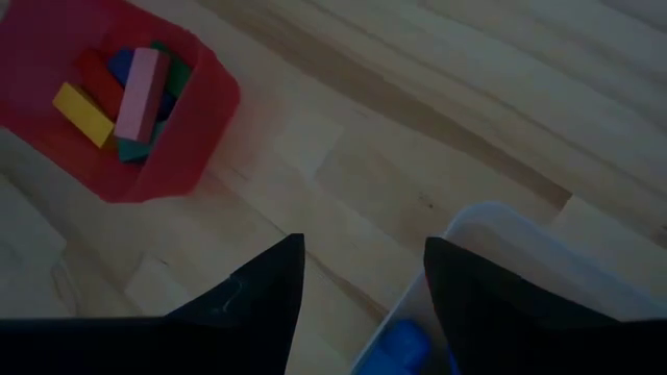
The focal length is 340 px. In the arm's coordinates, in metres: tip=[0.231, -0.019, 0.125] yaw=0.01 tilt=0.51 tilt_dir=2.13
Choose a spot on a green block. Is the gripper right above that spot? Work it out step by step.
Green block: at (179, 69)
Going straight down, the gripper lands at: (405, 228)
Error right in the image: about -0.181 m
Error up in the image: about 0.130 m
Image right, in the arm's axes = (cos(yaw), sin(yaw)) = (cos(0.01), sin(0.01)) = (1.000, 0.010)
Image up, in the arm's axes = (-sin(yaw), cos(yaw)) = (-0.010, 1.000)
Move = error right * image right + error up * image up = -0.181 * (1.000, 0.010) + 0.130 * (-0.010, 1.000) = (-0.182, 0.128) m
Target = tip + move = (0.231, -0.019) + (-0.182, 0.128) = (0.049, 0.109) m
Distance to move = sqrt((-0.182)^2 + 0.128^2) = 0.223 m
Lined up (within 0.02 m)? 0.223 >= 0.02, so no
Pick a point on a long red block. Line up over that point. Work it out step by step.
Long red block: at (102, 88)
Going straight down, the gripper lands at: (405, 228)
Error right in the image: about -0.261 m
Error up in the image: about 0.122 m
Image right, in the arm's axes = (cos(yaw), sin(yaw)) = (cos(0.01), sin(0.01)) = (1.000, 0.010)
Image up, in the arm's axes = (-sin(yaw), cos(yaw)) = (-0.010, 1.000)
Move = error right * image right + error up * image up = -0.261 * (1.000, 0.010) + 0.122 * (-0.010, 1.000) = (-0.262, 0.119) m
Target = tip + move = (0.231, -0.019) + (-0.262, 0.119) = (-0.031, 0.100) m
Distance to move = sqrt((-0.262)^2 + 0.119^2) = 0.288 m
Lined up already (within 0.02 m)? 0.288 >= 0.02, so no
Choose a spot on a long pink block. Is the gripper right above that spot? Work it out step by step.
Long pink block: at (149, 68)
Going straight down, the gripper lands at: (405, 228)
Error right in the image: about -0.196 m
Error up in the image: about 0.126 m
Image right, in the arm's axes = (cos(yaw), sin(yaw)) = (cos(0.01), sin(0.01)) = (1.000, 0.010)
Image up, in the arm's axes = (-sin(yaw), cos(yaw)) = (-0.010, 1.000)
Move = error right * image right + error up * image up = -0.196 * (1.000, 0.010) + 0.126 * (-0.010, 1.000) = (-0.197, 0.124) m
Target = tip + move = (0.231, -0.019) + (-0.197, 0.124) = (0.034, 0.105) m
Distance to move = sqrt((-0.197)^2 + 0.124^2) = 0.233 m
Lined up (within 0.02 m)? 0.233 >= 0.02, so no
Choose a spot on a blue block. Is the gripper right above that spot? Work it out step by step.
Blue block: at (119, 64)
Going straight down, the gripper lands at: (405, 228)
Error right in the image: about -0.243 m
Error up in the image: about 0.141 m
Image right, in the arm's axes = (cos(yaw), sin(yaw)) = (cos(0.01), sin(0.01)) = (1.000, 0.010)
Image up, in the arm's axes = (-sin(yaw), cos(yaw)) = (-0.010, 1.000)
Move = error right * image right + error up * image up = -0.243 * (1.000, 0.010) + 0.141 * (-0.010, 1.000) = (-0.244, 0.139) m
Target = tip + move = (0.231, -0.019) + (-0.244, 0.139) = (-0.013, 0.120) m
Distance to move = sqrt((-0.244)^2 + 0.139^2) = 0.281 m
Lined up (within 0.02 m)? 0.281 >= 0.02, so no
